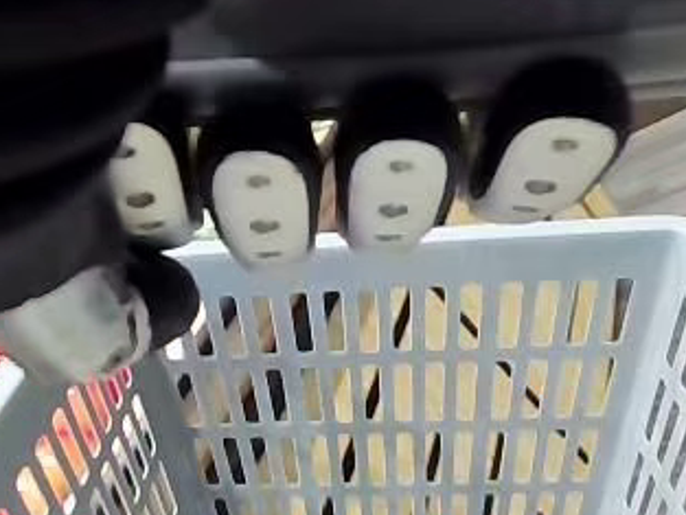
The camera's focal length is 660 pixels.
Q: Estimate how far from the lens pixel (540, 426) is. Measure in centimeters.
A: About 31.7 cm.
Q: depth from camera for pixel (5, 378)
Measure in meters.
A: About 0.206 m.
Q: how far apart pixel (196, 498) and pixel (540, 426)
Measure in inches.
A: About 7.0 in.
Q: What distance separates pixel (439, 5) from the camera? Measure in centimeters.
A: About 7.4 cm.
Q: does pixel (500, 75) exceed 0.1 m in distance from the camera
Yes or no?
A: No.
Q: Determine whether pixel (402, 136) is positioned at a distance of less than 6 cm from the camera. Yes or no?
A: No.
